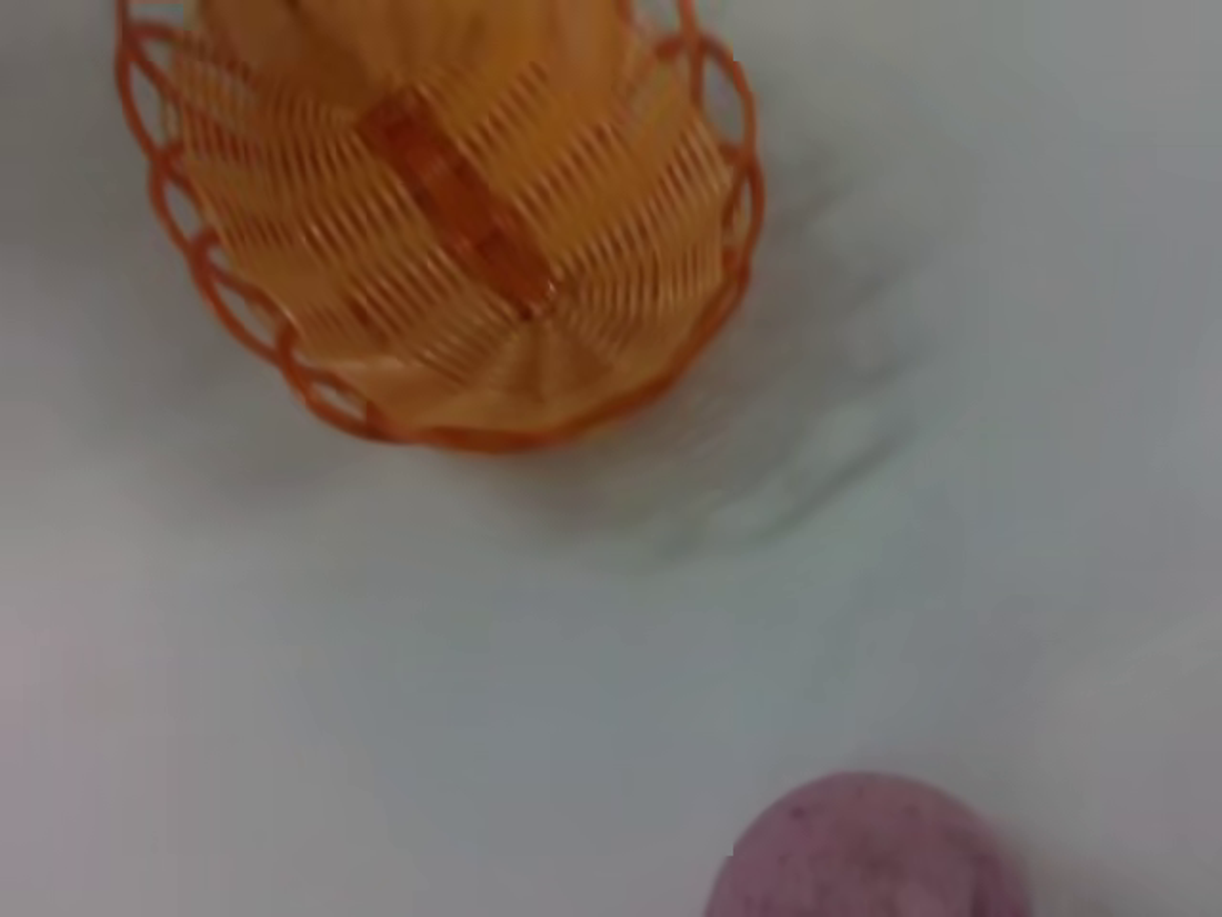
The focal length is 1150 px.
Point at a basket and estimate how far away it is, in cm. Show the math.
Location: (482, 234)
Endpoints: (165, 226), (760, 226)
Size in the image = 760 - 165 = 595 px
Physical size: about 15.1 cm
Depth = focal length * physical size / size in the image = 1150 * 15.1 / 595 = 29.2 cm
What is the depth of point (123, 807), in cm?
25.6
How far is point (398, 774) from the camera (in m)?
0.25
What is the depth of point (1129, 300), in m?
0.27
